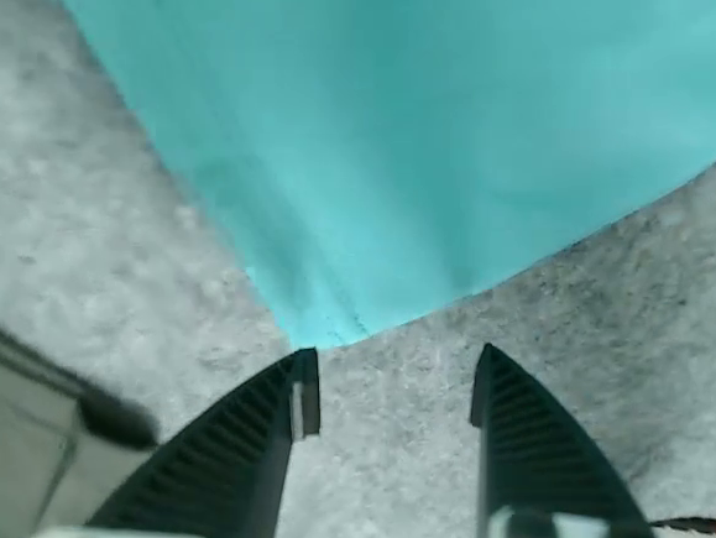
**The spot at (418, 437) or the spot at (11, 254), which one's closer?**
the spot at (11, 254)

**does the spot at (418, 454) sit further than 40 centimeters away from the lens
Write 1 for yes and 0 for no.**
0

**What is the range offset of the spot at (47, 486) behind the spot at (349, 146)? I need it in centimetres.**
4.9 centimeters

